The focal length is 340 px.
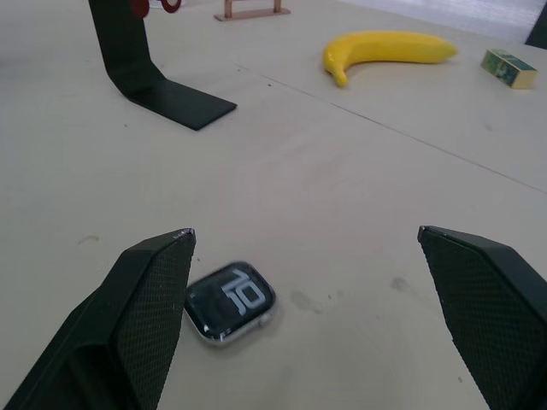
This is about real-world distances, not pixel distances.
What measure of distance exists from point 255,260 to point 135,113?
0.604ft

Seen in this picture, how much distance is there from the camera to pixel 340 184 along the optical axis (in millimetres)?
226

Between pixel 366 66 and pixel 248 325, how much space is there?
34.6 cm

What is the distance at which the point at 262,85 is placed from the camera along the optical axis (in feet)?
1.106

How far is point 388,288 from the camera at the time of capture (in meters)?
0.162

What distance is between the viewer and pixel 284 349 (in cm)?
14.2

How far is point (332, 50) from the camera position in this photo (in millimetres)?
381

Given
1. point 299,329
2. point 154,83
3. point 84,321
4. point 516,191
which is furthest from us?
point 154,83

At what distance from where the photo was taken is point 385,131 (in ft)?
0.923

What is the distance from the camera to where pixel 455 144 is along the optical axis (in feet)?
0.895

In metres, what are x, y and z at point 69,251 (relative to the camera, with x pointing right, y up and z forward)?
(-0.105, -0.026, 0.174)

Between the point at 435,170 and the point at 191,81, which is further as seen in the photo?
the point at 191,81

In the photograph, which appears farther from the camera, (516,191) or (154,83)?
(154,83)

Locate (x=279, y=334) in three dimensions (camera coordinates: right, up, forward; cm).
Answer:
(0.3, -5.8, 14.8)

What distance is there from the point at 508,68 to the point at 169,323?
46.4 centimetres

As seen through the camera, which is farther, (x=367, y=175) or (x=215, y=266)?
(x=367, y=175)

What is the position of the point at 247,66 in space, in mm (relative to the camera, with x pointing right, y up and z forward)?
(-28, 150, 373)

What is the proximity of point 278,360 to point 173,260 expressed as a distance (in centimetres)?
7.8

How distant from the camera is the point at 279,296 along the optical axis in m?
0.162

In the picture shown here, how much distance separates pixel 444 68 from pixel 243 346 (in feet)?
1.351

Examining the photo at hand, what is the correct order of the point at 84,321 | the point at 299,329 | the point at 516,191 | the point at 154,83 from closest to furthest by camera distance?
the point at 84,321
the point at 299,329
the point at 516,191
the point at 154,83

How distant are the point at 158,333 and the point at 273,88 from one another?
298mm

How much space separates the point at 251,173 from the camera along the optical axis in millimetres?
230
